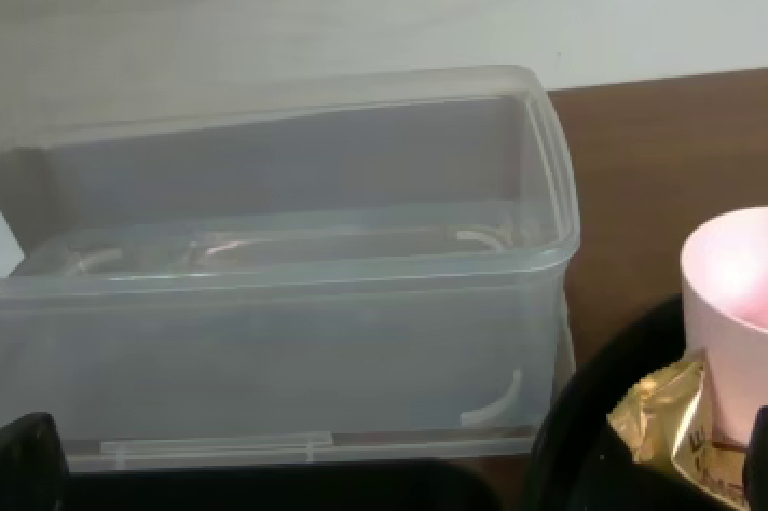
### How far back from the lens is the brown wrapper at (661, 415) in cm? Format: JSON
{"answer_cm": 23.9}

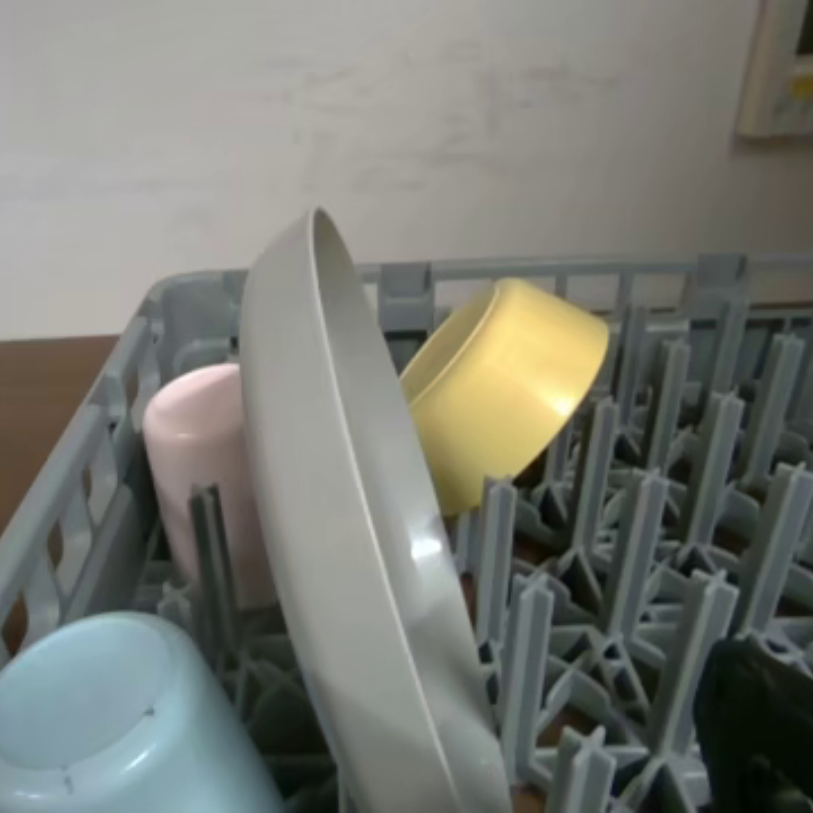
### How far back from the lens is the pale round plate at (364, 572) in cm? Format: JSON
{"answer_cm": 12.5}

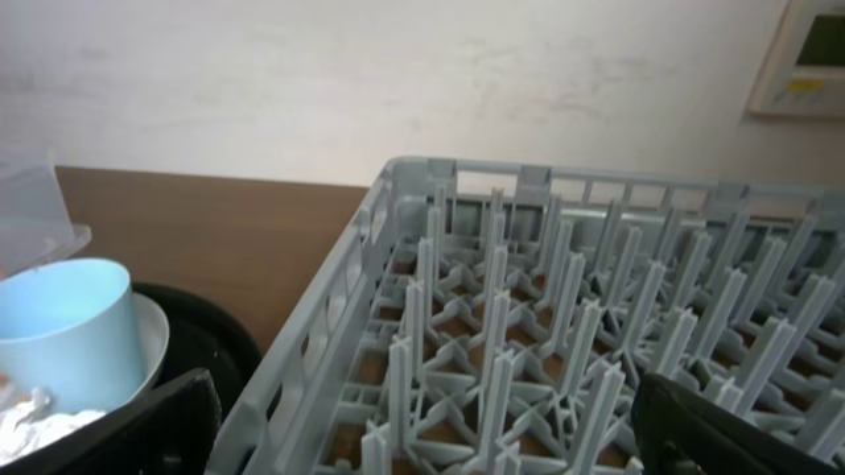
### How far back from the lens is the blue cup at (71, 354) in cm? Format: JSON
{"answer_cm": 21.0}

